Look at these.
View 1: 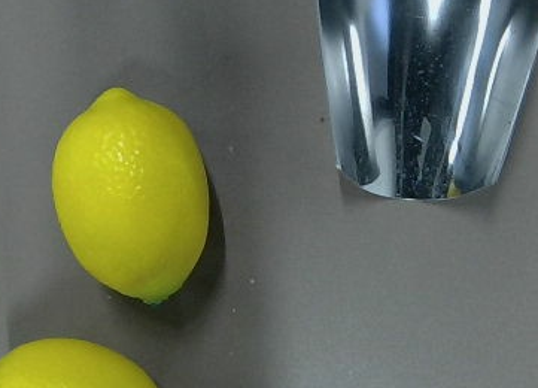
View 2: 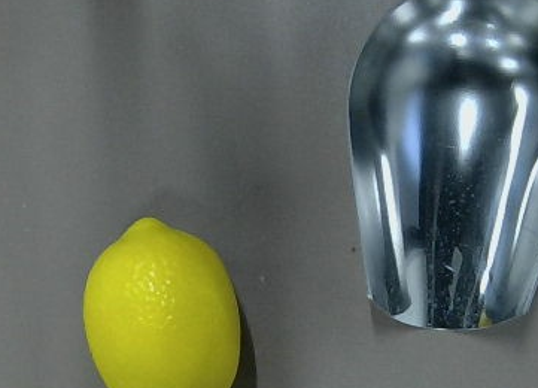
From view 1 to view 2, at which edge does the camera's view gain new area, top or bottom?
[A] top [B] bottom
[A]

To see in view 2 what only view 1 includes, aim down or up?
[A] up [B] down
[B]

